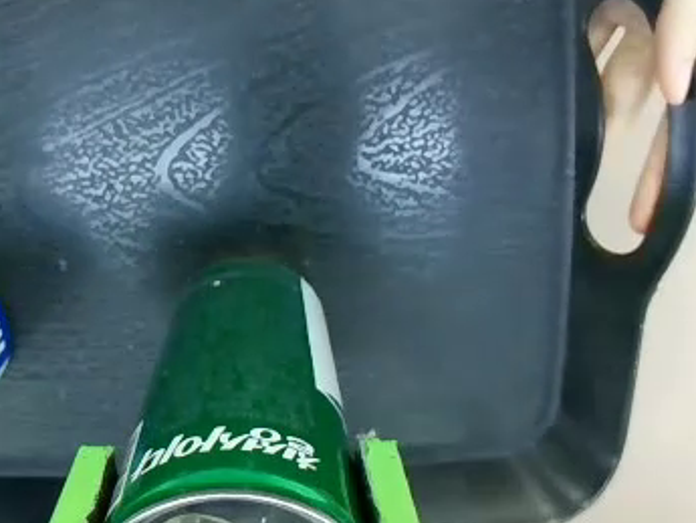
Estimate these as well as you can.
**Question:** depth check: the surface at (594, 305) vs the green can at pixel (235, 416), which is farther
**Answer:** surface at (594, 305)

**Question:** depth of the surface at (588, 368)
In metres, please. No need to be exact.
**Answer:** 0.28

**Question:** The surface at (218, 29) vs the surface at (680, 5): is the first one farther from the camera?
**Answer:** Yes

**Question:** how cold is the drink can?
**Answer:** can't tell from the photo

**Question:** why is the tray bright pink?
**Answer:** the tray isn't pink, it's a dark grey or black colour.

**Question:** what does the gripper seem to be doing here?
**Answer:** picking up or placing a can

